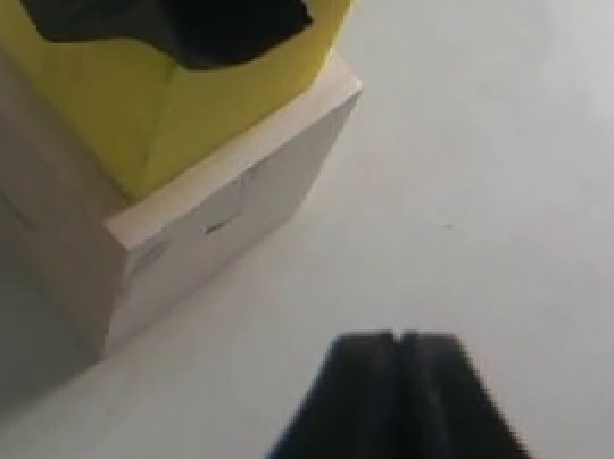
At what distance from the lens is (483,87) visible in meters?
0.403

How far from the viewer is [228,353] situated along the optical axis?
34.2 centimetres

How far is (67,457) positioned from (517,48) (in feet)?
0.707

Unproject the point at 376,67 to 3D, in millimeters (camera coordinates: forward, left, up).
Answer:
(397, -25, 58)

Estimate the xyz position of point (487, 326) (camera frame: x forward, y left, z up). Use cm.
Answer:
(36.5, -5.9, -3.1)

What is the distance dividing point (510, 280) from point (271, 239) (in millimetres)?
82

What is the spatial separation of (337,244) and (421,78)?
76 millimetres

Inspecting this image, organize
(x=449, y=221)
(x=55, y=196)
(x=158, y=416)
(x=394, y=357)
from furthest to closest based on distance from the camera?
1. (x=449, y=221)
2. (x=158, y=416)
3. (x=55, y=196)
4. (x=394, y=357)

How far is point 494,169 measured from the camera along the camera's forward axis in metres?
0.390

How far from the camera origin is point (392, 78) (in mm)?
396

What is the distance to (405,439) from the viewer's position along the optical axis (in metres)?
0.098

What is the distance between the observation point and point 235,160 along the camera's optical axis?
0.280 meters

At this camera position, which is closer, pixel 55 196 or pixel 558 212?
pixel 55 196

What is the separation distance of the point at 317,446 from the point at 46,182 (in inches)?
7.84

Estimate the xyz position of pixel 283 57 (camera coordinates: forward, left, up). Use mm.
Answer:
(256, 6, 39)

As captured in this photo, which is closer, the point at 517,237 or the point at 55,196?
the point at 55,196

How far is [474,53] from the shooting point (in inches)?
16.10

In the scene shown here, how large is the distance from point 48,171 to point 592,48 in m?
0.234

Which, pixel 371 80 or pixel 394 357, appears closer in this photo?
pixel 394 357

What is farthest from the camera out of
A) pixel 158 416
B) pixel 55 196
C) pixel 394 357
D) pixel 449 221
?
pixel 449 221

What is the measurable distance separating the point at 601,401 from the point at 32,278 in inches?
7.13

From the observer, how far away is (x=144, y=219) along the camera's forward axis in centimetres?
26.8

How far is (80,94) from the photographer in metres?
0.256
